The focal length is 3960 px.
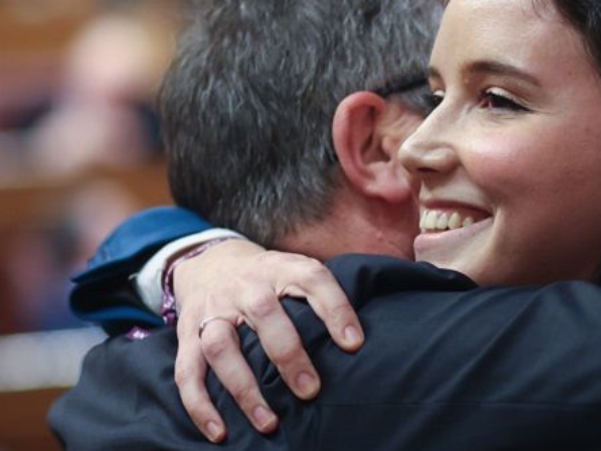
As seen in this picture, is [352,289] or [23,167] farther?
[23,167]

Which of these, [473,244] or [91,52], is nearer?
[473,244]

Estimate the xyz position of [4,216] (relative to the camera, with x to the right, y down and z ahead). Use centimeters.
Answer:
(-48, -2, 645)

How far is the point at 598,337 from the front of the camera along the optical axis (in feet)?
5.06

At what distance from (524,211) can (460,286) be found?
6 centimetres

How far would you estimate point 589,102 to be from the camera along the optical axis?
1710 millimetres

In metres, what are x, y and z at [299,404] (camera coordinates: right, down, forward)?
(0.00, 0.07, 1.58)

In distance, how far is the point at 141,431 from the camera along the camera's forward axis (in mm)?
1658

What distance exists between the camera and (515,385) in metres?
1.53

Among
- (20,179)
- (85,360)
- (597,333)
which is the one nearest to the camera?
(597,333)

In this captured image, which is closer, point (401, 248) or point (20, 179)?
point (401, 248)

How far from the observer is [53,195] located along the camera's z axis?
256 inches

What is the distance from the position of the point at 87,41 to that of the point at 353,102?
5.31 meters

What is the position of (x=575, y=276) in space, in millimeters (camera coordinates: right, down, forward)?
(126, 24, 1809)

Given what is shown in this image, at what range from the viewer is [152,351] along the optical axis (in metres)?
1.74

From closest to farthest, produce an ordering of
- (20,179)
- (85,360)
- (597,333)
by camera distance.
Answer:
(597,333) < (85,360) < (20,179)

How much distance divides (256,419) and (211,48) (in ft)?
1.31

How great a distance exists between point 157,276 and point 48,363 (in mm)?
3316

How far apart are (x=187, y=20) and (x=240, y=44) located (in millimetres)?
170

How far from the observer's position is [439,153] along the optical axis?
1.71 metres

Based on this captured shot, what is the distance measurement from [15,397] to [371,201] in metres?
3.12

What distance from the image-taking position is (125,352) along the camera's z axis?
1772 millimetres

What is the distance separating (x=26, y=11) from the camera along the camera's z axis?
7984mm
